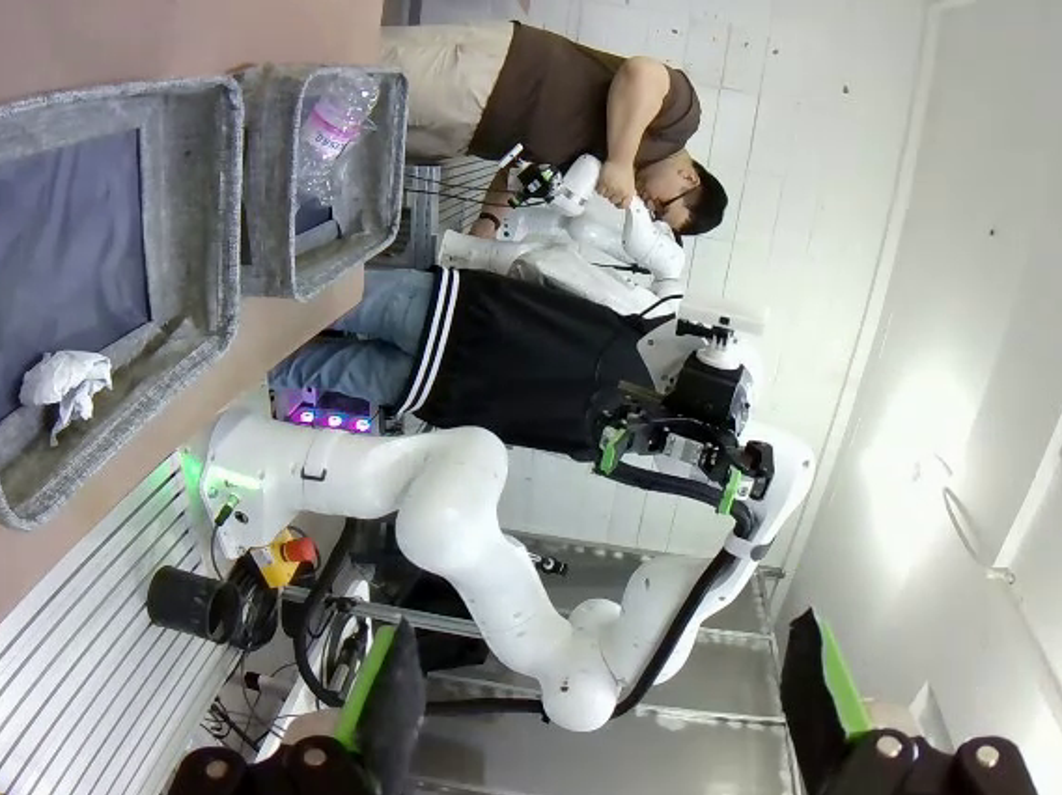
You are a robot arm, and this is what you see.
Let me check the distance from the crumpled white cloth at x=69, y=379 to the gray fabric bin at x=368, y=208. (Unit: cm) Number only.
52.6
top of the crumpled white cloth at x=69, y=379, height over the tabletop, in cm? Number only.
4.1
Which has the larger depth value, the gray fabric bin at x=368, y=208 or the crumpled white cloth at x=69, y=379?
gray fabric bin
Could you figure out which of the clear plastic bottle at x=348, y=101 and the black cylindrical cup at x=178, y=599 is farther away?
black cylindrical cup
